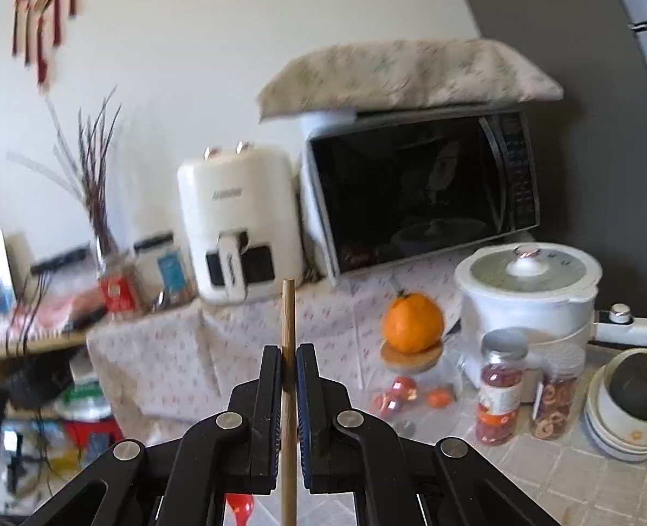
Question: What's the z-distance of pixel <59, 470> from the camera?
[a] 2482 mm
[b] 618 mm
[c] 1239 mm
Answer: b

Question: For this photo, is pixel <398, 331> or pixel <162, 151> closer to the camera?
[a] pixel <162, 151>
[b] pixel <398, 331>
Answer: b

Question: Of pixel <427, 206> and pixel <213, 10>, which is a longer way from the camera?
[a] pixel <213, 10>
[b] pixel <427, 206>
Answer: a

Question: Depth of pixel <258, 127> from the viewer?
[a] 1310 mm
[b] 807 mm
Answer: b

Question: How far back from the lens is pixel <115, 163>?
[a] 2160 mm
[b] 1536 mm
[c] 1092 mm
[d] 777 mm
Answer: d

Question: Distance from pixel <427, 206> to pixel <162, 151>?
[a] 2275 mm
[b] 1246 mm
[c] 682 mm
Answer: c

